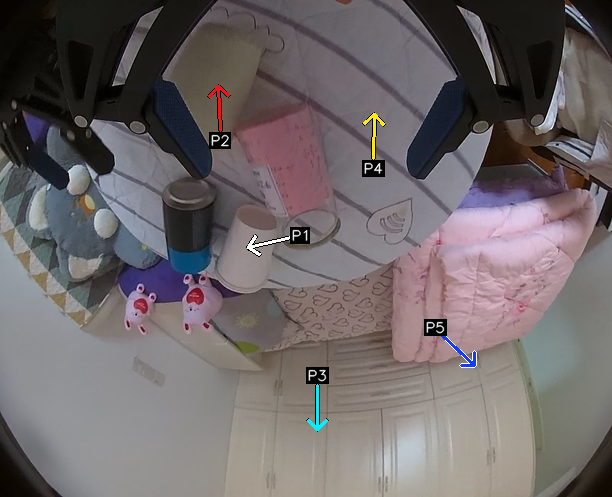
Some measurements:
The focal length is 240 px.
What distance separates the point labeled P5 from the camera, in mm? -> Approx. 1261 mm.
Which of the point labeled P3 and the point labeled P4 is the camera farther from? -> The point labeled P3.
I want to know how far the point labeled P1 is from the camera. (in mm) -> Approx. 250 mm.
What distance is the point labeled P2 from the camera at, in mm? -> Approx. 131 mm.
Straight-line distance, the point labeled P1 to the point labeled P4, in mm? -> Approx. 188 mm.
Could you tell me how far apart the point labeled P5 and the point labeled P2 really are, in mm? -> Approx. 1969 mm.
